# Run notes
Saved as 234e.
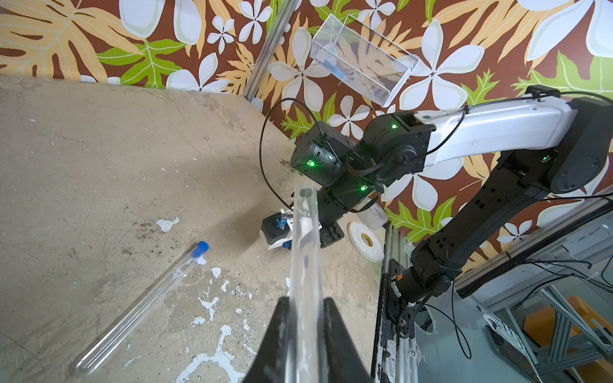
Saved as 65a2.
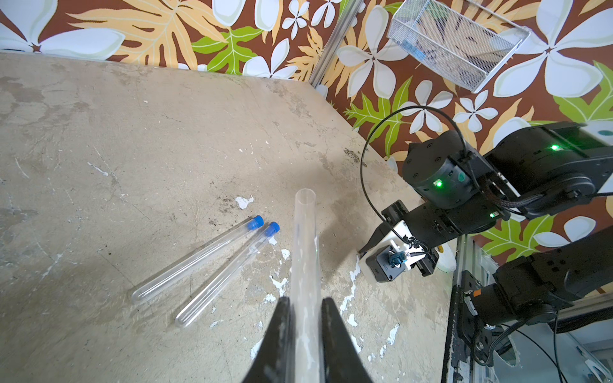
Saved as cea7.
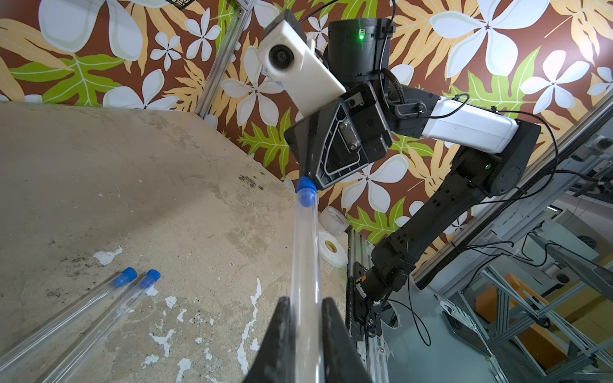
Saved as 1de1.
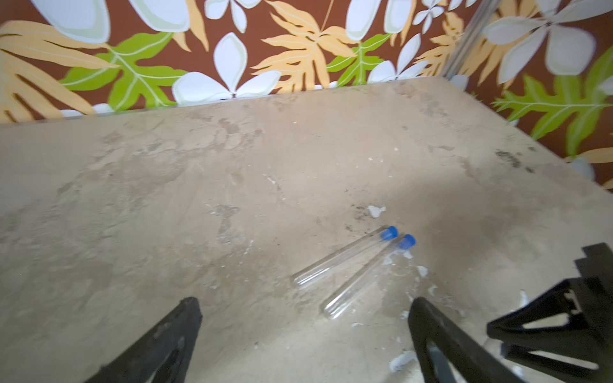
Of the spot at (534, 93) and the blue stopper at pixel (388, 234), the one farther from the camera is the spot at (534, 93).
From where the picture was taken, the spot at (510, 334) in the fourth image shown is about seven inches away.
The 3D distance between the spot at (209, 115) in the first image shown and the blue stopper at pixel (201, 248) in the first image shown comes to sixteen inches.
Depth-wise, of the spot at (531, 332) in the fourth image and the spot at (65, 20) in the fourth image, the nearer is the spot at (531, 332) in the fourth image.
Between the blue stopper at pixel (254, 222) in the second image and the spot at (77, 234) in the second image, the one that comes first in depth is the spot at (77, 234) in the second image.
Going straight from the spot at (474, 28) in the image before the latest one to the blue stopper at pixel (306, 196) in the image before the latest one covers thirty-one inches.
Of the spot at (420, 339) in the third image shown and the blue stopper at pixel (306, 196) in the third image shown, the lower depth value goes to the blue stopper at pixel (306, 196) in the third image shown.
